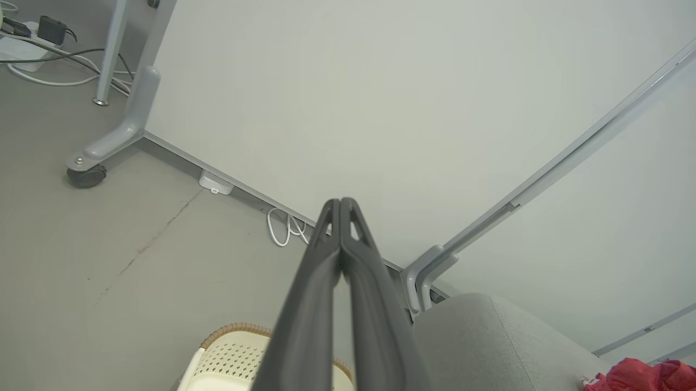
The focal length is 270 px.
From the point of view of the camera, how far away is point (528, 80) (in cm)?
62.0

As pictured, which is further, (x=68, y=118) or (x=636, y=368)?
(x=68, y=118)

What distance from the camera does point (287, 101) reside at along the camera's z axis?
64.8cm

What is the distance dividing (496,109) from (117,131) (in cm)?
93.0

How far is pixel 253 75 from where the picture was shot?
615 millimetres

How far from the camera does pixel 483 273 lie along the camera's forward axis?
98.1 cm

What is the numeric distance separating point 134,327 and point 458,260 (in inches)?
36.31

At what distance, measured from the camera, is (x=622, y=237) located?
863 mm

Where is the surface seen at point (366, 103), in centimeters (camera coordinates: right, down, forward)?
(4.5, -20.5, 65.1)

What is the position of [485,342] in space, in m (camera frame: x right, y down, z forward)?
(0.284, 0.324, 0.539)

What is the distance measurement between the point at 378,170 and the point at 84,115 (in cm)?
82.4

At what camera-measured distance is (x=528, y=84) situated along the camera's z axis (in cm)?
62.5

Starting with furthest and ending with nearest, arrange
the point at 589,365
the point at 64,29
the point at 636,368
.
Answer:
the point at 64,29 → the point at 589,365 → the point at 636,368

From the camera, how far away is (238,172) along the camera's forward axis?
754 mm

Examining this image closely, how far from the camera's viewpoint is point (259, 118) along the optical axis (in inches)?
26.33

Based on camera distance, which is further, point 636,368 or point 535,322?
point 535,322

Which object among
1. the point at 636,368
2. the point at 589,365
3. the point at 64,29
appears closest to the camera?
the point at 636,368

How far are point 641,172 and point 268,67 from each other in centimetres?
107.9

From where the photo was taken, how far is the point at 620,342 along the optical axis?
46.87 inches

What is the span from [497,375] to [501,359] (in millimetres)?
31

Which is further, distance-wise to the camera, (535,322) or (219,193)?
(219,193)

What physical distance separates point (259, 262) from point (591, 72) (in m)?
0.950

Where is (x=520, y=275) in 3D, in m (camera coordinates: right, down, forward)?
(0.643, 0.333, 0.978)
